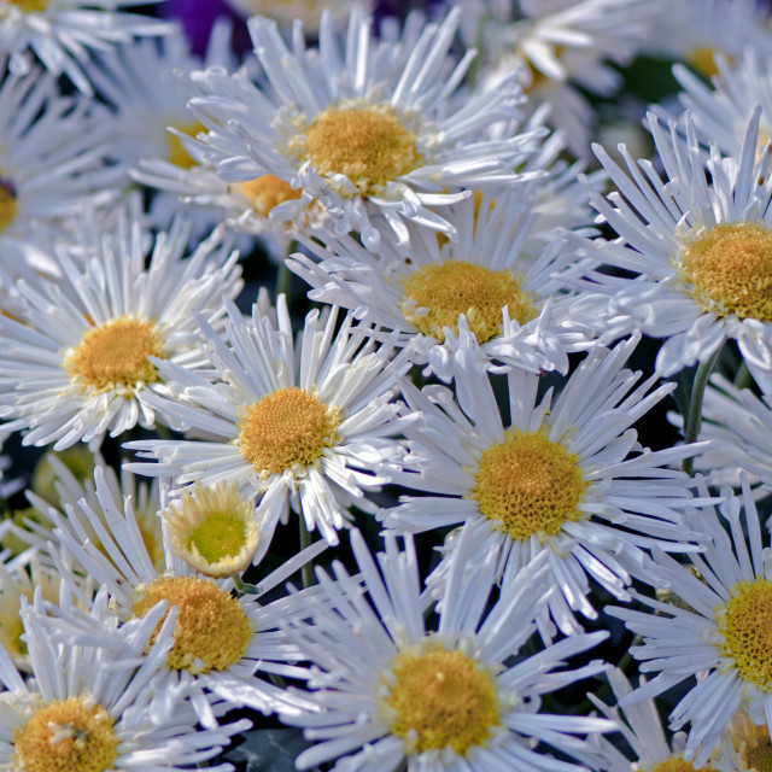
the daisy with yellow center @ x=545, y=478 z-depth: 19 cm
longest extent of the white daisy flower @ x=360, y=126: 5 cm
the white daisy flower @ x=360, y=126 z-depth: 21 cm
